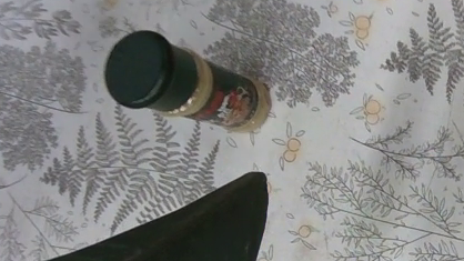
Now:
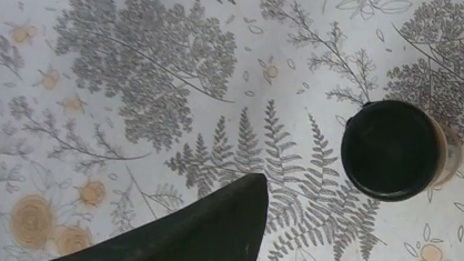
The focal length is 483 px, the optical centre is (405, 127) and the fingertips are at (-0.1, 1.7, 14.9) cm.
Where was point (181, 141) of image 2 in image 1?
[51, 157]
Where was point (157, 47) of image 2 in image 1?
[21, 85]
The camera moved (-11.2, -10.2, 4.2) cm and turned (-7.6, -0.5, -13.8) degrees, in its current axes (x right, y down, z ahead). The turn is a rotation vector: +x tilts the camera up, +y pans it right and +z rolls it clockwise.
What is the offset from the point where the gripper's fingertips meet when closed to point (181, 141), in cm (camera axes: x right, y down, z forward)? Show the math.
Same point in image 1: (51, 157)
Lens distortion: small
With the camera's turn undone = (51, 157) rotated by (7.6, 0.5, 13.8) degrees = (64, 8)
Disparity in y = 8 - 141 = -133 px
Pixels from centre = 8 - 127 = -119 px
Depth = (focal length · move down - pixels from centre · move ahead) / disparity = (483 · (-10.2) - (-119) · 4.2) / (-133) = (-4926.6 - (-499.8)) / (-133) = -4426.8 / (-133) = 33.3 cm
Right of the camera = (x - centre x) · depth / focal length = (181 - 405) · 33.3 / 483 = -15.4 cm
Down from the camera = (y - centre y) · depth / focal length = (141 - 127) · 33.3 / 483 = 1.0 cm
Offset = (right, down, depth) - fingertips = (-15.4, 1.0, 33.3) - (-0.1, 1.7, 14.9) = (-15.3, -0.7, 18.4) cm
Would closing now pinch that exact spot? no
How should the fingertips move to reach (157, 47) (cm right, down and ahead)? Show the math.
Same point in image 1: (21, 85)
Lens distortion: small
With the camera's turn undone = (21, 85) rotated by (7.6, 0.5, 13.8) degrees = (44, -73)
Disparity in y = -73 - 47 = -120 px
Pixels from centre = -73 - 127 = -200 px
Depth = (focal length · move down - pixels from centre · move ahead) / disparity = (483 · (-10.2) - (-200) · 4.2) / (-120) = (-4926.6 - (-840)) / (-120) = -4086.6 / (-120) = 34.1 cm
Right of the camera ≈ -17.7 cm
Down from the camera ≈ -5.7 cm
Offset = (right, down, depth) - fingertips = (-17.7, -5.7, 34.1) - (-0.1, 1.7, 14.9) = (-17.6, -7.4, 19.2) cm
Would closing now pinch that exact spot? no
